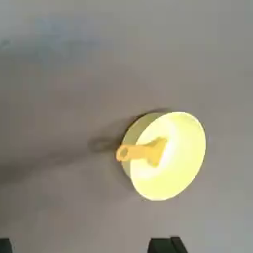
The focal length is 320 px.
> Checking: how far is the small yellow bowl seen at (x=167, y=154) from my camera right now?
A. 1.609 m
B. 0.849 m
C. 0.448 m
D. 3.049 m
C. 0.448 m
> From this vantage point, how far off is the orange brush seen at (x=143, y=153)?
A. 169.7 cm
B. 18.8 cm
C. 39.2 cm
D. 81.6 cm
C. 39.2 cm
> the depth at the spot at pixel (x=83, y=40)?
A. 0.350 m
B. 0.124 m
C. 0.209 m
A. 0.350 m
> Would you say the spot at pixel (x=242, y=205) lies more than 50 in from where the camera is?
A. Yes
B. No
B. No
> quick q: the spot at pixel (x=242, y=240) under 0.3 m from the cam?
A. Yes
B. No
B. No
